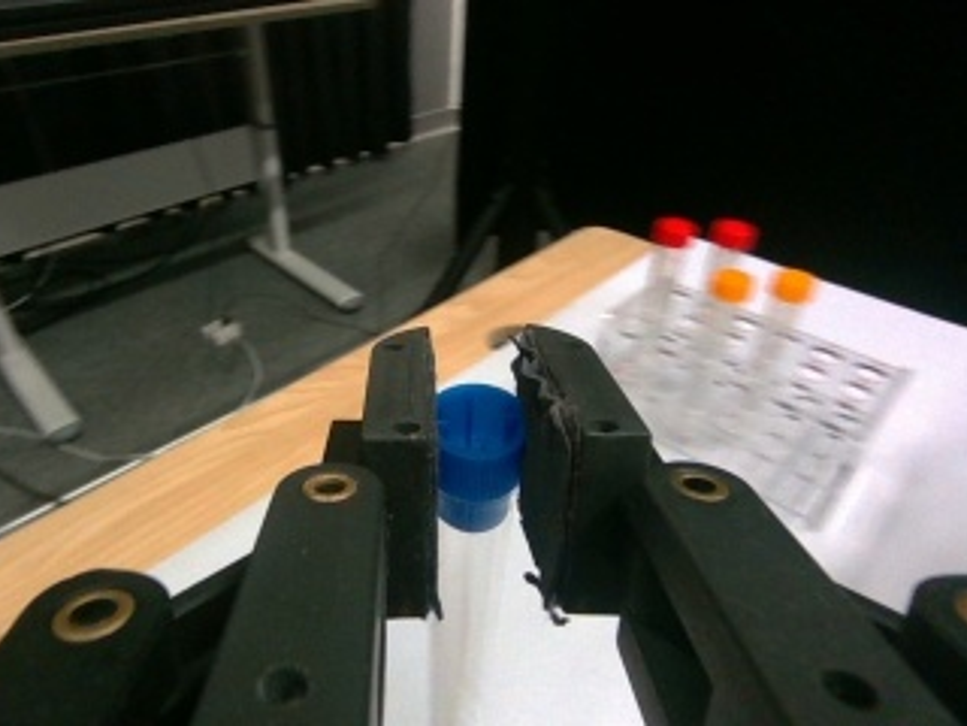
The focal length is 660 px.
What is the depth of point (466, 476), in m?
0.09
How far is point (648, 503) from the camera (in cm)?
7.1
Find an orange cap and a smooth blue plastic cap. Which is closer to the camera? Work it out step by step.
Orange cap: at (793, 279), depth ≈ 35.1 cm
Smooth blue plastic cap: at (478, 409), depth ≈ 9.9 cm
Compare the depths: 9.9 < 35.1
Closer to the camera: smooth blue plastic cap
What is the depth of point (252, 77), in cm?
161.0
